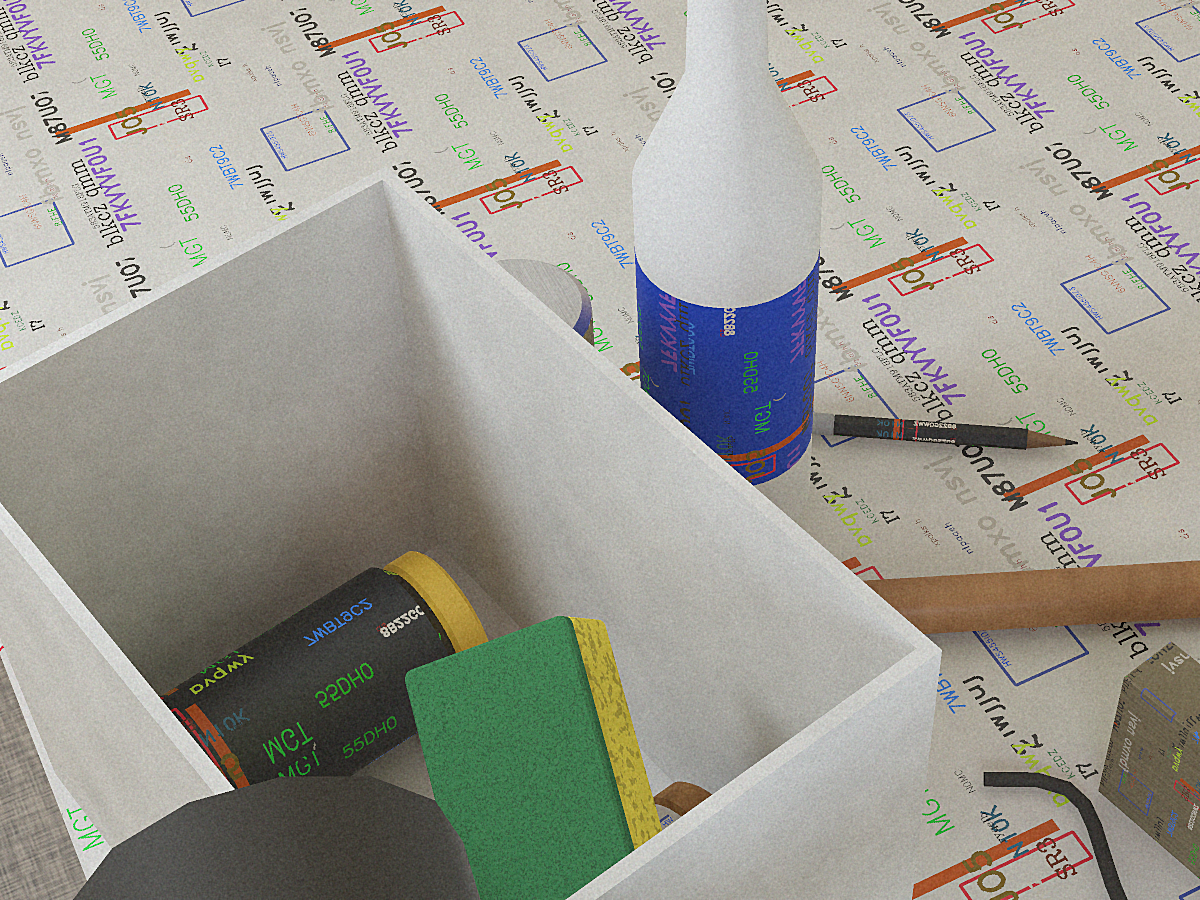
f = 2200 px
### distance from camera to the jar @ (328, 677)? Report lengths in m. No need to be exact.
0.87 meters.

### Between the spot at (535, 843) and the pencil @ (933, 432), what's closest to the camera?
The spot at (535, 843).

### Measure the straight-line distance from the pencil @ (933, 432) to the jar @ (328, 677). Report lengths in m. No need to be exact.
0.32 meters.

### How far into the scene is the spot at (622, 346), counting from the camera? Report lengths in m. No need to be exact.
1.08 meters.

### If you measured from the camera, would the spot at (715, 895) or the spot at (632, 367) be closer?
The spot at (715, 895).

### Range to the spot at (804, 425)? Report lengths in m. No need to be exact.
0.96 meters.

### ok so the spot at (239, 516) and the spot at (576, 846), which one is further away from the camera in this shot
The spot at (239, 516).

